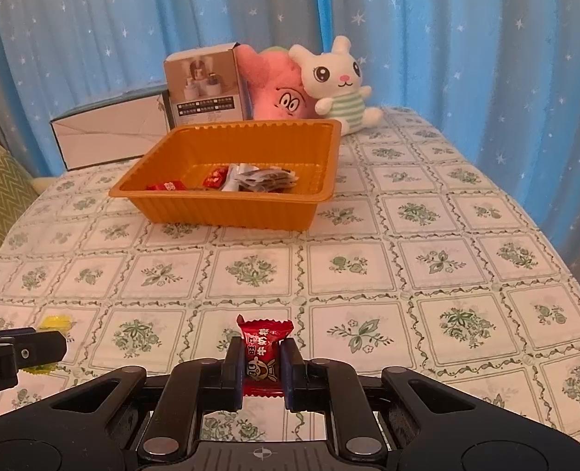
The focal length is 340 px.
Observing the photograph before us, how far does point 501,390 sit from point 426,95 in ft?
2.540

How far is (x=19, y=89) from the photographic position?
3.219 feet

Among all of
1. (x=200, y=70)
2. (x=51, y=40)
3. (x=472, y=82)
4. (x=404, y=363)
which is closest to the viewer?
(x=404, y=363)

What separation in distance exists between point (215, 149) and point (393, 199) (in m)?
0.289

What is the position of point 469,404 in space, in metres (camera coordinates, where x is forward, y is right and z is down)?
(0.065, 0.043, 0.038)

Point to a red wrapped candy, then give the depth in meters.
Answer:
(262, 350), 0.130 meters

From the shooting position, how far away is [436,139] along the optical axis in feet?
1.948

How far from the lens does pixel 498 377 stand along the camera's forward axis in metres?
0.228

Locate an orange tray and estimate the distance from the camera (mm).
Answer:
(322, 128), 494 mm

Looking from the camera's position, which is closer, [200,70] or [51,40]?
[200,70]

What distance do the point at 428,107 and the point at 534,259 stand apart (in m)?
0.607

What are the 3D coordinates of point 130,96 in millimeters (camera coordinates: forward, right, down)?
(587, -305, -279)

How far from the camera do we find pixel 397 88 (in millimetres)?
769

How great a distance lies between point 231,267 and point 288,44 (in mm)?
607

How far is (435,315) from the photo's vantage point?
0.945ft

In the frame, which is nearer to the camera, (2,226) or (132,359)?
(132,359)

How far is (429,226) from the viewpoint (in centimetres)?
39.5

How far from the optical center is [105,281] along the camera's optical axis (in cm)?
35.7

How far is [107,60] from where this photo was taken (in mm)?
872
